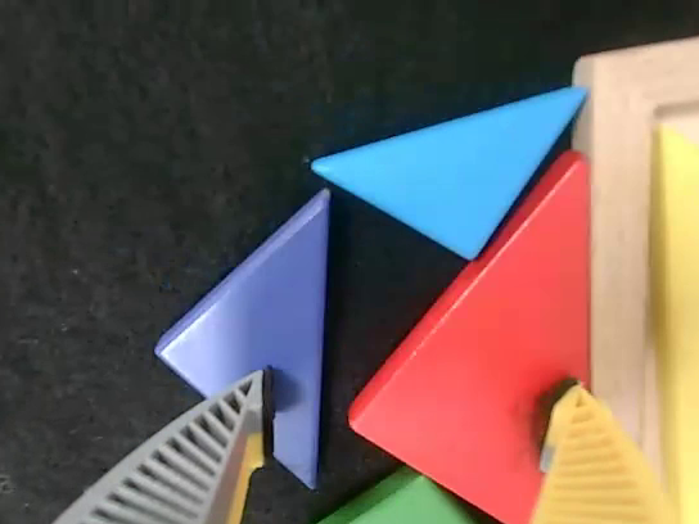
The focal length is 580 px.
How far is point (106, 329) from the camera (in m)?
0.12
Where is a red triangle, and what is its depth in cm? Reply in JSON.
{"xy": [494, 373], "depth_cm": 11.6}
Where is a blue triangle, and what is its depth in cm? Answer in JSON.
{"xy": [455, 174], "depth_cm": 10.3}
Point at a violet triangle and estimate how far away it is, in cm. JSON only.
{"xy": [269, 334], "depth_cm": 11.8}
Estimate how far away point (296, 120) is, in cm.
10.6
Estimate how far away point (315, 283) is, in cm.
11.3
